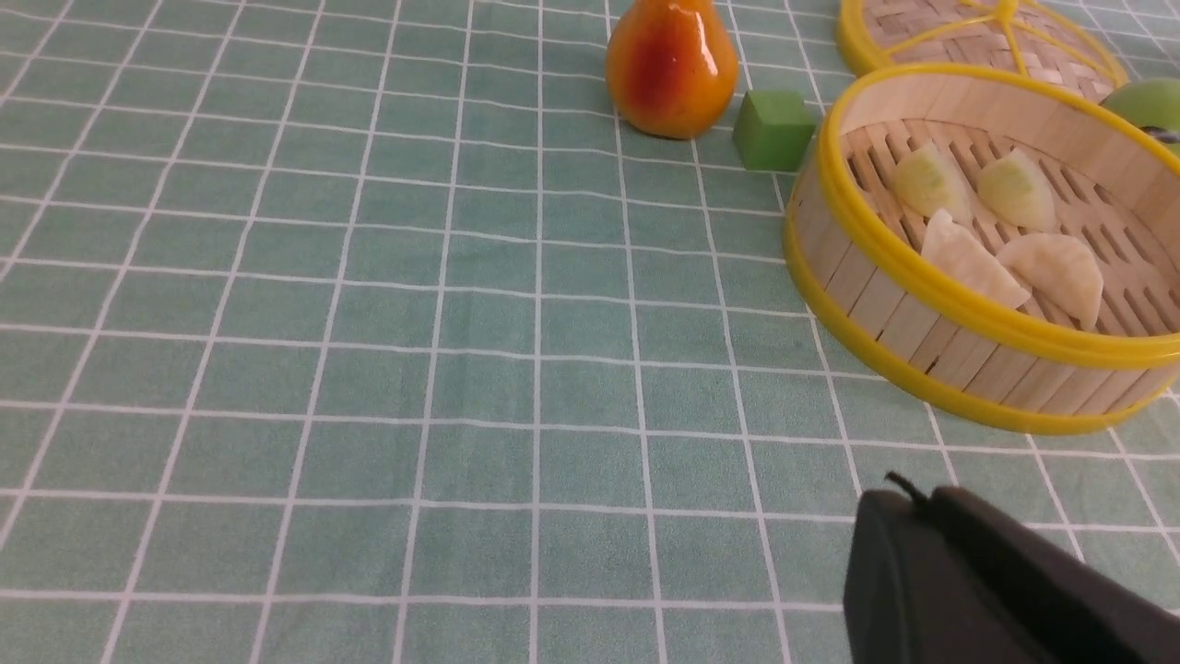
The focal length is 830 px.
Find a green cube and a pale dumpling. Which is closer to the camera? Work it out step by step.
Green cube: at (776, 121), depth ≈ 48.9 cm
Pale dumpling: at (956, 254), depth ≈ 41.1 cm
Depths: 41.1 < 48.9
Closer: pale dumpling
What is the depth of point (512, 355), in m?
0.392
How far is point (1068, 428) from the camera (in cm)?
40.5
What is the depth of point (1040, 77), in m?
0.564
